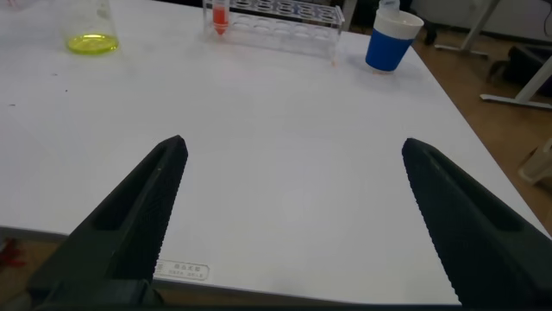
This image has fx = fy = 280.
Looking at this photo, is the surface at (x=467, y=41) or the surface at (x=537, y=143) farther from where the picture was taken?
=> surface at (x=467, y=41)
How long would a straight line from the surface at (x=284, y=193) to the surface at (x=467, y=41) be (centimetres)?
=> 324.9
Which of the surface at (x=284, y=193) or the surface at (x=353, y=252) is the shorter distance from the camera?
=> surface at (x=353, y=252)
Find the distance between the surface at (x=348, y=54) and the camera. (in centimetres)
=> 55.0
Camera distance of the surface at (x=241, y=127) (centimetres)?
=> 34.6
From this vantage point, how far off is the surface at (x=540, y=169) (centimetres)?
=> 140.0
